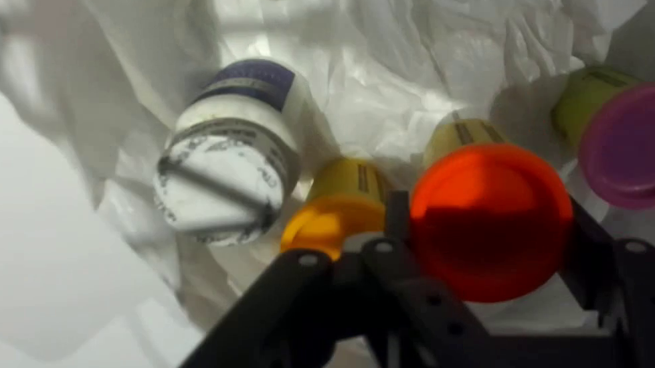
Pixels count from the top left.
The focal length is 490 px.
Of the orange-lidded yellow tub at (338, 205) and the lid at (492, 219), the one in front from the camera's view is the lid.
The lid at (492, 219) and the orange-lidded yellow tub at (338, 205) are seven centimetres apart.
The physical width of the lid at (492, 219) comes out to five centimetres.
